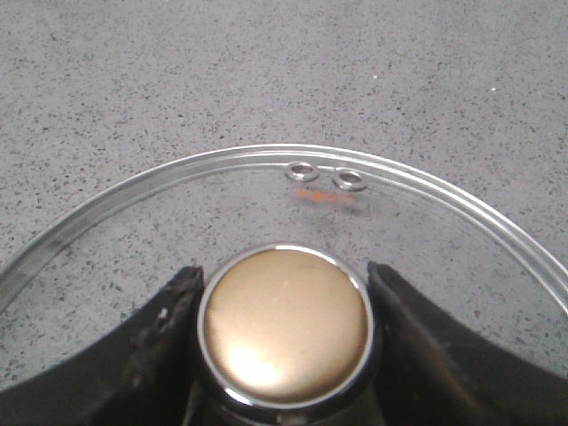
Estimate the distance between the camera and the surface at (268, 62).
31.0 centimeters
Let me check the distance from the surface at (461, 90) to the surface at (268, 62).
13.2 centimeters
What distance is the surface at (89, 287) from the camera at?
18.4 centimeters
